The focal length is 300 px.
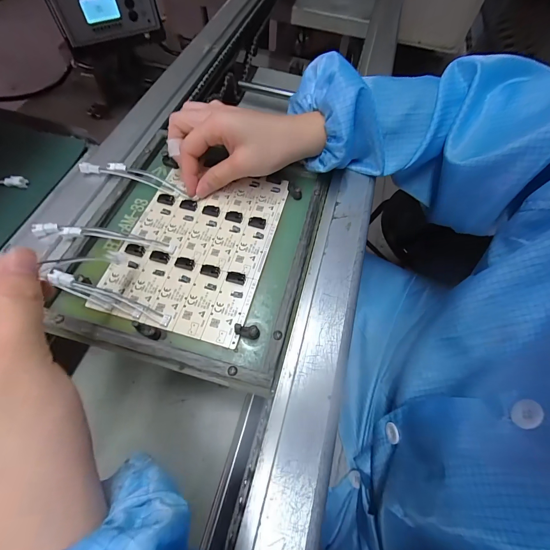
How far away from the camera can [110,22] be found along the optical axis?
0.468 m

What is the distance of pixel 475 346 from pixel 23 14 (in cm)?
250.0

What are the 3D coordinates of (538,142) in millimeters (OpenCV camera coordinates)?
(219, -110, 250)

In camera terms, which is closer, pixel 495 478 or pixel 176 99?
pixel 495 478

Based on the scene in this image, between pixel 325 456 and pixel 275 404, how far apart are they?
0.047m

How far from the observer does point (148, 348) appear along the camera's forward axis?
0.228 meters

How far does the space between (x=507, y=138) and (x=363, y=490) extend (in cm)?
41.8

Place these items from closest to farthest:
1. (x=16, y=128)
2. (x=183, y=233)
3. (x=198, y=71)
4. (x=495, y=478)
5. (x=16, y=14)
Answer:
(x=495, y=478), (x=183, y=233), (x=16, y=128), (x=198, y=71), (x=16, y=14)

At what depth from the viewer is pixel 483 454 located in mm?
199

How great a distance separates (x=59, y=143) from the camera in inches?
13.20

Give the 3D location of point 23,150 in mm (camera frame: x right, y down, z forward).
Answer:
(-273, -135, 326)

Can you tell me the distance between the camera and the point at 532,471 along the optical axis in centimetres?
17.3

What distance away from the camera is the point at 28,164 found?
0.315m

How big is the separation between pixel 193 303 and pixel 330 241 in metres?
0.140

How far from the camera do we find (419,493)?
24.3cm

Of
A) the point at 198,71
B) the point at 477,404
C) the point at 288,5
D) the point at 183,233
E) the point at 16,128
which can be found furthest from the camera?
the point at 288,5

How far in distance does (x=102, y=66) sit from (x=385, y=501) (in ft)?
2.464

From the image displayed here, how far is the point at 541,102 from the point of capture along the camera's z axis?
27.1cm

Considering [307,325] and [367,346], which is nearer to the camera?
[307,325]

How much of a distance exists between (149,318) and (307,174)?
0.733 ft

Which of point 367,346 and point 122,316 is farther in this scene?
point 367,346

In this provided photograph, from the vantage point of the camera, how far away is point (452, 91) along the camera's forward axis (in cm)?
31.1

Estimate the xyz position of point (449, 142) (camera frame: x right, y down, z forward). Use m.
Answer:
(0.181, -0.137, 0.311)
